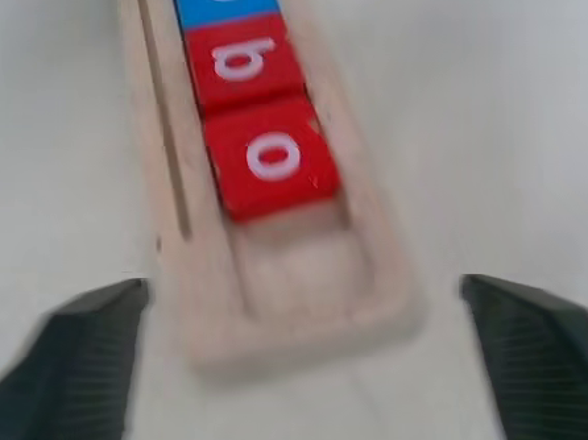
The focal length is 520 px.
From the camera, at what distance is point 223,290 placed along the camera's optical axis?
0.138m

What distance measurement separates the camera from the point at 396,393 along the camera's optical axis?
0.135 m

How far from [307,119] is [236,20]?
0.040m

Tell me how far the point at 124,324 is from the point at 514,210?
0.382ft

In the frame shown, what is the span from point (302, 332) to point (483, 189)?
0.228ft

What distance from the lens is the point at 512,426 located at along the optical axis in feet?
0.263

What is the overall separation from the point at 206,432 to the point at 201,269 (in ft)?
0.140

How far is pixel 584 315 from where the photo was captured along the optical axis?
0.249 ft

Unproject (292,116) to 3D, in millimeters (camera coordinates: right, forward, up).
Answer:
(-1, 150, 29)

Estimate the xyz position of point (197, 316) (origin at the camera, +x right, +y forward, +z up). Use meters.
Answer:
(-0.026, 0.137, -0.026)

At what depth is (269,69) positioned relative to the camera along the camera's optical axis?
0.153 metres

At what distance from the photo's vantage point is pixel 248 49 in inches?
6.17

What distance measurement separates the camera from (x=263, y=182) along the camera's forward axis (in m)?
0.141

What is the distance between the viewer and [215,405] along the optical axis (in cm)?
13.3

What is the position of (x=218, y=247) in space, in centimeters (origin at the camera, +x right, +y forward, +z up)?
(-2.1, 14.1, -0.7)

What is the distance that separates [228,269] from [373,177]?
0.051m

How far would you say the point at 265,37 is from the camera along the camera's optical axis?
0.519ft

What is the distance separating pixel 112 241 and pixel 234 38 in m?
0.070
